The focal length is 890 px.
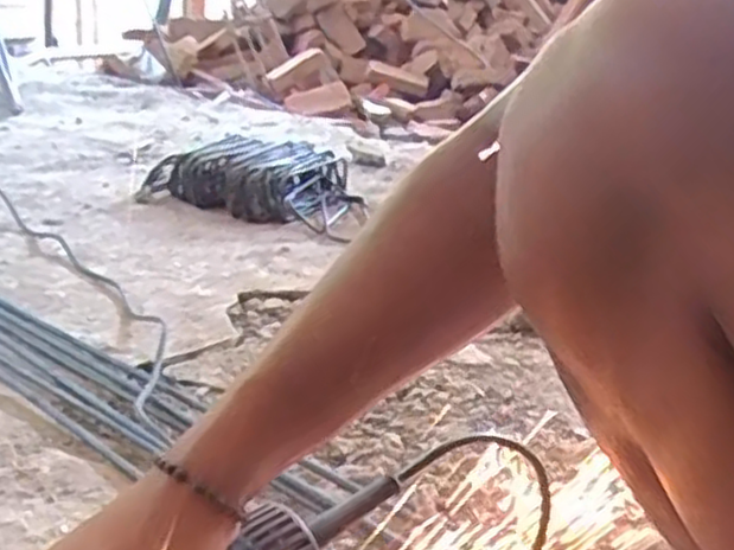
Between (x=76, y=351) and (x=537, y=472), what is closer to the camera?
(x=537, y=472)

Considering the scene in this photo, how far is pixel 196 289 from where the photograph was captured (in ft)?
3.702

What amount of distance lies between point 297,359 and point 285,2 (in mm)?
1991

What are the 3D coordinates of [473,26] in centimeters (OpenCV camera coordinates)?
(28.5, -66.5, 240.2)

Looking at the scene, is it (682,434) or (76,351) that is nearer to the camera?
(682,434)

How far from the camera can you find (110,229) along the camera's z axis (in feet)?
4.242

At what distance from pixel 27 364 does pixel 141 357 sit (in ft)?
0.379

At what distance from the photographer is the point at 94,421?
817 mm

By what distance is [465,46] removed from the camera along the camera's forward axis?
2.365 metres

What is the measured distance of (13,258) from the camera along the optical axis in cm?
115.4

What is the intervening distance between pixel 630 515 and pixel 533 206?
54.8cm

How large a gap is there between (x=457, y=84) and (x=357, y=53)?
0.890 feet

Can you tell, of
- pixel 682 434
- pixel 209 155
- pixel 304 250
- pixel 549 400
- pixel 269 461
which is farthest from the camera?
pixel 209 155

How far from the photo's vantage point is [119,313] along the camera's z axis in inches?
40.33

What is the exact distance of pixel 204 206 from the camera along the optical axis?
1.359m

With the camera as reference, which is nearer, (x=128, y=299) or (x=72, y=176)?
(x=128, y=299)

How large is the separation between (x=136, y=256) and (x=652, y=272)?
3.403ft

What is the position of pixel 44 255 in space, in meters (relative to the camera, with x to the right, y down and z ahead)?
(-0.432, -0.026, 1.176)

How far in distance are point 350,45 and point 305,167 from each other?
36.33 inches

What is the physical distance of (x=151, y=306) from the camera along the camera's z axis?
1.051 meters

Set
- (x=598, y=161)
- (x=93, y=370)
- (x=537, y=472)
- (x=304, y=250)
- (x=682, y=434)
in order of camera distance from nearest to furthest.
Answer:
(x=598, y=161), (x=682, y=434), (x=537, y=472), (x=93, y=370), (x=304, y=250)

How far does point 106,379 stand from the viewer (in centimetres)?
88.9

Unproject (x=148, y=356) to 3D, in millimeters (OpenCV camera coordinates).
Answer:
(-234, 87, 944)
